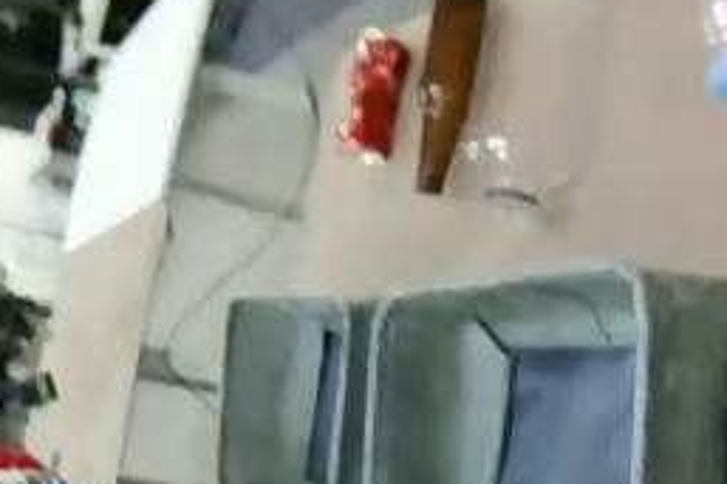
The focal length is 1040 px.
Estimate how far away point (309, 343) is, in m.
1.07
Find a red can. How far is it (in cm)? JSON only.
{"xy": [383, 58], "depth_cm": 102.5}
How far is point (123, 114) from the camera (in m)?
2.54
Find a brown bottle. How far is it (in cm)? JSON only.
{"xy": [456, 26], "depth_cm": 85.7}
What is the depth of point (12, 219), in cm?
552.6
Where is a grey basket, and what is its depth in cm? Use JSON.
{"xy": [451, 341], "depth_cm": 75.2}
